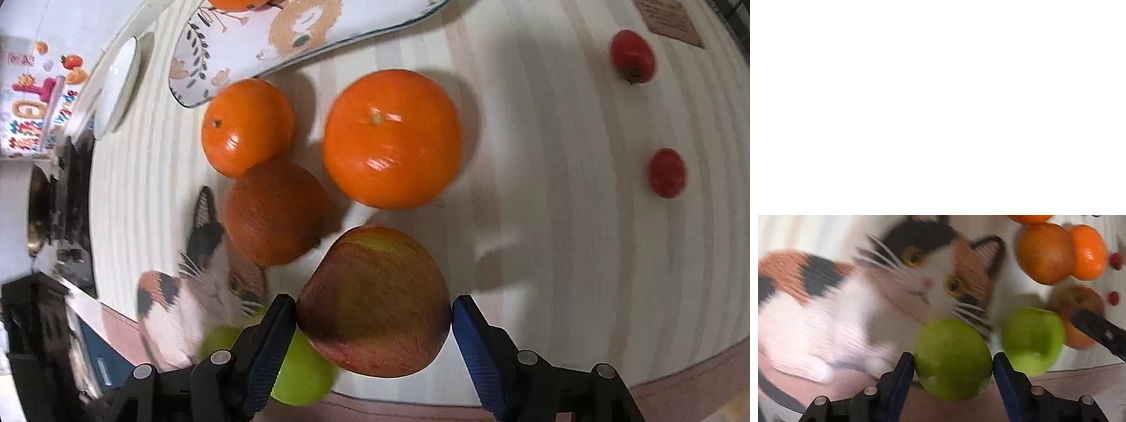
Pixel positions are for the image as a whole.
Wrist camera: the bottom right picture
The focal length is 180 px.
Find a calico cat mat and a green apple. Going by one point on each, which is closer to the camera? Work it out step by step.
Calico cat mat: at (857, 296), depth: about 12.7 cm
Green apple: at (953, 359), depth: about 9.8 cm
Comparison: 9.8 < 12.7
Closer: green apple
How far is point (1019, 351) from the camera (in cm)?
13.6
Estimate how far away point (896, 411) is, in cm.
7.3
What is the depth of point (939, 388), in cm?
9.9
